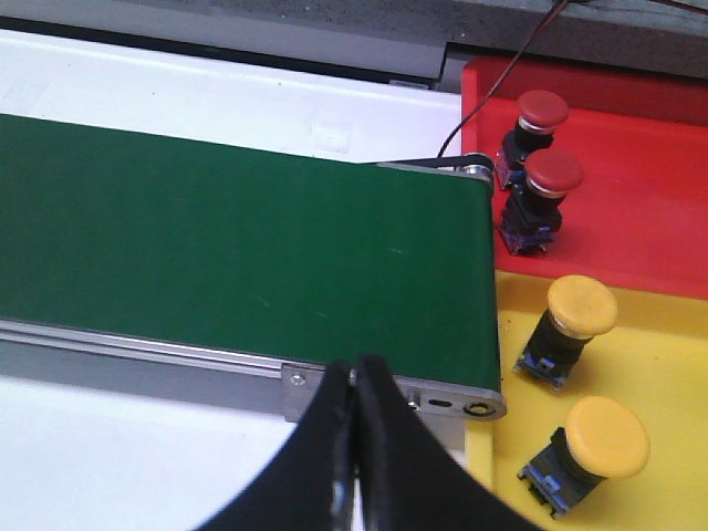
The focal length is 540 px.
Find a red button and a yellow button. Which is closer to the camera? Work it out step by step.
Red button: at (544, 110), depth: about 40.1 cm
Yellow button: at (608, 439), depth: about 24.9 cm
Depths: 24.9 < 40.1
Closer to the camera: yellow button
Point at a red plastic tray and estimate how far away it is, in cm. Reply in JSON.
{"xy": [633, 232], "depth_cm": 43.5}
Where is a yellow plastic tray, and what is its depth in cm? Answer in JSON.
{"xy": [649, 364], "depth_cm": 36.1}
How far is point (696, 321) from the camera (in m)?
0.367
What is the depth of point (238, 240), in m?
0.316
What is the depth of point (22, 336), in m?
0.280
